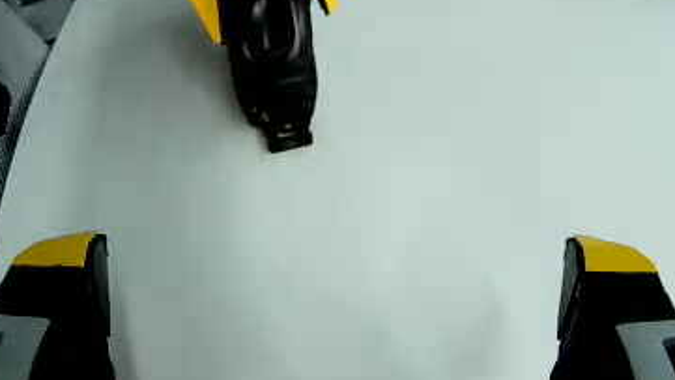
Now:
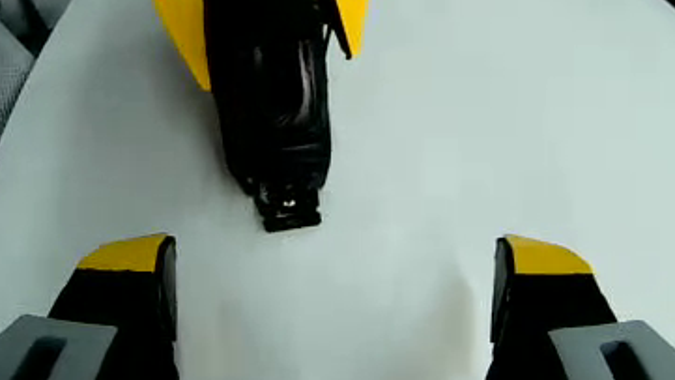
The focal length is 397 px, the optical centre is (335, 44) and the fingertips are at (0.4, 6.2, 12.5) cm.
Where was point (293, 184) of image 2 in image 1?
[288, 112]
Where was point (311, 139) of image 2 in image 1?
[300, 71]
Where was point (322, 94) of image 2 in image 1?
[308, 37]
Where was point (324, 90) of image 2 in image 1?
[309, 34]
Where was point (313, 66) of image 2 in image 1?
[301, 13]
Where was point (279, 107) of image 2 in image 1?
[275, 46]
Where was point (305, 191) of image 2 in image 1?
[298, 114]
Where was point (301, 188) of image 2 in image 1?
[295, 112]
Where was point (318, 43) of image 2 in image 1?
out of view
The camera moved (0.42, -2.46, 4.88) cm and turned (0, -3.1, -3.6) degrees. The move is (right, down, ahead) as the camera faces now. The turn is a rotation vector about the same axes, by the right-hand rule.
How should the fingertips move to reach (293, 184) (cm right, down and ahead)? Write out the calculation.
In image 1: (288, 112)
Lens distortion: too large to triangulate
Depth ≈ 15.6 cm
Right of the camera ≈ -1.7 cm
Down from the camera ≈ 5.8 cm
Offset = (right, down, depth) - fingertips = (-1.7, 5.8, 15.6) - (0.4, 6.2, 12.5) = (-2.1, -0.4, 3.1) cm
Would the fingertips close on that exact spot? no
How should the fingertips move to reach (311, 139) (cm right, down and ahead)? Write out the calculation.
In image 1: (300, 71)
Lens distortion: small
With the camera's turn undone = (300, 71) rotated by (0, 3.1, 3.6) degrees = (320, 69)
Parallax in y = 69 - 139 = -70 px
Pixels from centre = 69 - 44 = 25 px
Depth = (focal length · move down - pixels from centre · move ahead) / parallax = (397 · (-2.46) - 25 · 4.88) / (-70) = (-976.62 - 122) / (-70) = -1098.62 / (-70) = 15.7 cm
Right of the camera = (x - centre x) · depth / focal length = (311 - 335) · 15.7 / 397 = -0.9 cm
Down from the camera = (y - centre y) · depth / focal length = (139 - 44) · 15.7 / 397 = 3.8 cm
Offset = (right, down, depth) - fingertips = (-0.9, 3.8, 15.7) - (0.4, 6.2, 12.5) = (-1.3, -2.4, 3.2) cm
Would the fingertips close on that exact spot? no
